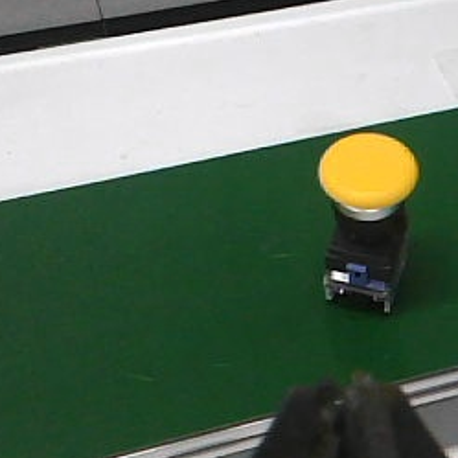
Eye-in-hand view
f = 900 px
Is the yellow button narrow enough to go between the gripper's fingers at their full opening of 0.015 meters? (Y/N)
N
Would the yellow button need to be nudged right or left to be horizontally centred in the image?
left
